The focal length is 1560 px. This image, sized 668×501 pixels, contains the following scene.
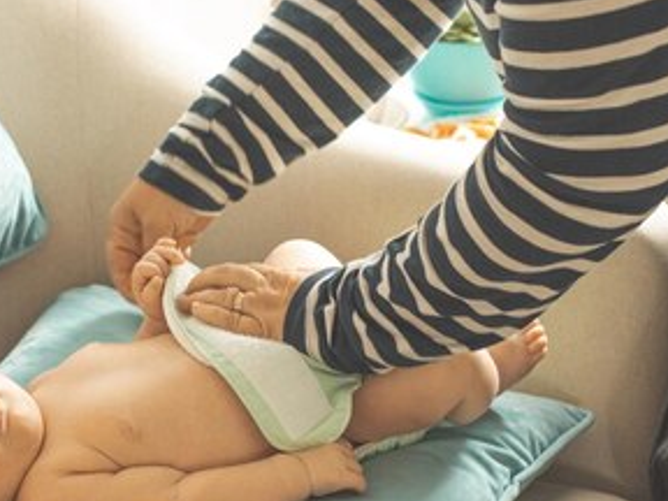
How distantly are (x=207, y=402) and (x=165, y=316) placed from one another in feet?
0.31

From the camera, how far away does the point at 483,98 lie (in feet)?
7.74

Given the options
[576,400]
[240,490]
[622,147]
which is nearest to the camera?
[622,147]

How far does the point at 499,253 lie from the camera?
1.03 metres

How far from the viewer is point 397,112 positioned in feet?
7.60

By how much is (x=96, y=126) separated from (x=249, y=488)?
1.89 ft

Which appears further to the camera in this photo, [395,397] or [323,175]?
[323,175]

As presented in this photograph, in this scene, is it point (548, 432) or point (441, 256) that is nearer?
point (441, 256)

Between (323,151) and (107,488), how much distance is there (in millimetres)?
487

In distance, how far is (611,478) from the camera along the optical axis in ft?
4.95

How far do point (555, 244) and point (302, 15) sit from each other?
1.30 ft

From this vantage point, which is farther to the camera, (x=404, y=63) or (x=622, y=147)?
(x=404, y=63)

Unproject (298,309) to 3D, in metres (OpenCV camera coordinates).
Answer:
(-0.03, 0.05, 1.24)

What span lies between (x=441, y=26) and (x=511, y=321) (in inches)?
13.2

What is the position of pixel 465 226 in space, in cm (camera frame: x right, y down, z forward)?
(9, -2, 105)

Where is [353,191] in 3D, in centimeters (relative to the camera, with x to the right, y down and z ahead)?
(2, -6, 161)

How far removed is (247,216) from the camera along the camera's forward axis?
165 centimetres

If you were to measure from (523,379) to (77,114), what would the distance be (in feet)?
1.89

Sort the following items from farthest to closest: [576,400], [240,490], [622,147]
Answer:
[576,400]
[240,490]
[622,147]

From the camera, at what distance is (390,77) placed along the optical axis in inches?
52.6

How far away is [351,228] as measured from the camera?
5.28ft

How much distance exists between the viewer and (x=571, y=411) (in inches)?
58.4

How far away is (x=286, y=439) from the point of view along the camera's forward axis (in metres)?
1.31
